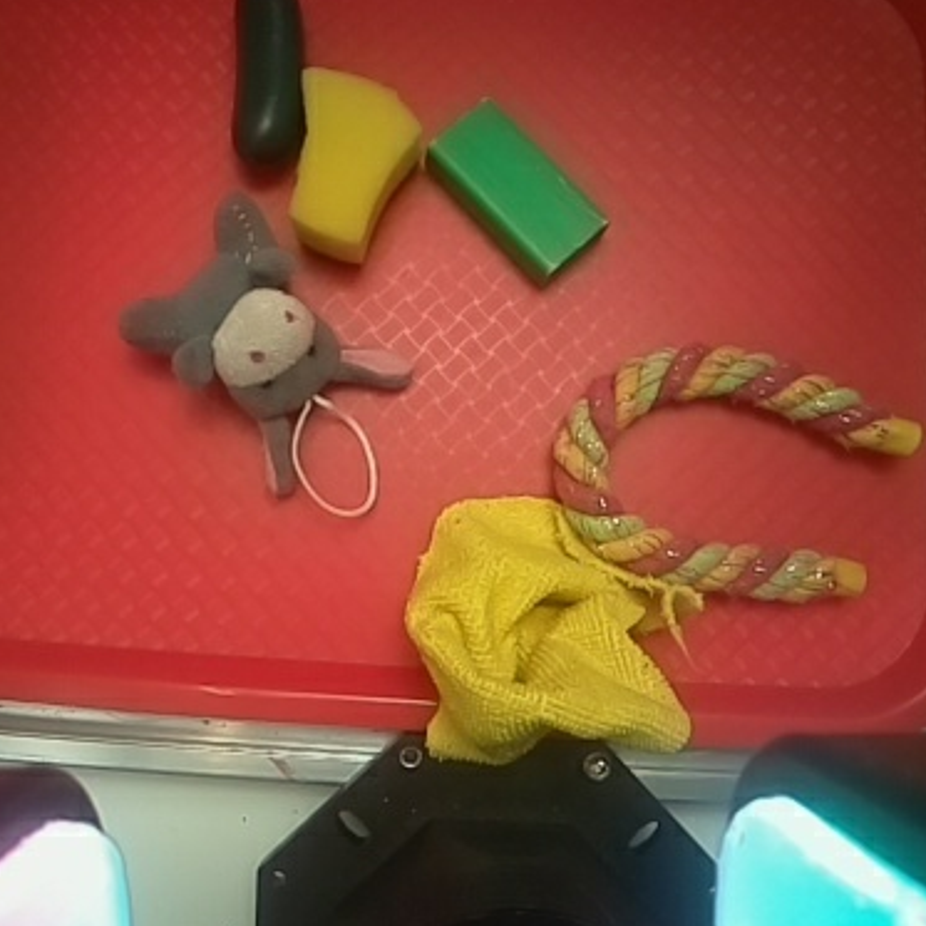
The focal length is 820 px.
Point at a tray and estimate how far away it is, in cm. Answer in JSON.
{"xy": [18, 525], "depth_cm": 28.3}
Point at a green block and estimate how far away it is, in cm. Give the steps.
Position in the image: (517, 187)
Endpoints: (452, 124), (577, 256)
Apparent size = √((577 - 452)² + (256 - 124)²) = 182 px
Real size ≈ 6.2 cm
Distance = focal length · real size / apparent size = 820 · 6.2 / 182 = 27.9 cm
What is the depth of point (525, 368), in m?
0.281
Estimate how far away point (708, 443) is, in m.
0.278
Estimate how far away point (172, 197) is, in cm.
28.8
